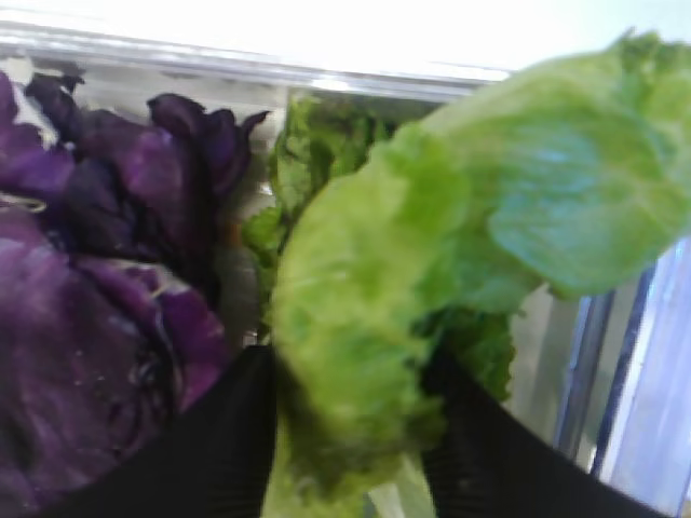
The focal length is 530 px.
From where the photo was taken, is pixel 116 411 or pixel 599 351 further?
pixel 599 351

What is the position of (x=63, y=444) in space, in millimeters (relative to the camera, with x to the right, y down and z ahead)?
(-67, 47, 124)

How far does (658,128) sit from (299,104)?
0.244 feet

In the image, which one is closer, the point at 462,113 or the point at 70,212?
the point at 462,113

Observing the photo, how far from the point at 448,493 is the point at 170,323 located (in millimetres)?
64

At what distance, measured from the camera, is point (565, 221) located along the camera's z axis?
80 mm

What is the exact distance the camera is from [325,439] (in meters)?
0.095

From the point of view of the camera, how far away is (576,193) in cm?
7.8

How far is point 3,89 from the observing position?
12.0 centimetres

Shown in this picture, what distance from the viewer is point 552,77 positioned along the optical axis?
75 mm

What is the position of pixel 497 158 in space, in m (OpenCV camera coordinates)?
(0.022, -0.012, 0.077)

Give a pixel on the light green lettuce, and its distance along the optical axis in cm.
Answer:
[367, 345], 8.5 cm

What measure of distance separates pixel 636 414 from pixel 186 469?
0.419 ft

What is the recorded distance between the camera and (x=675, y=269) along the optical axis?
138 millimetres

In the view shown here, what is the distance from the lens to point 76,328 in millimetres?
112

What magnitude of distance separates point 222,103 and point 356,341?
7.1 centimetres

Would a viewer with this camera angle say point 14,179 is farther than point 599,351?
No

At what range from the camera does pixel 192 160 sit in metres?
0.119
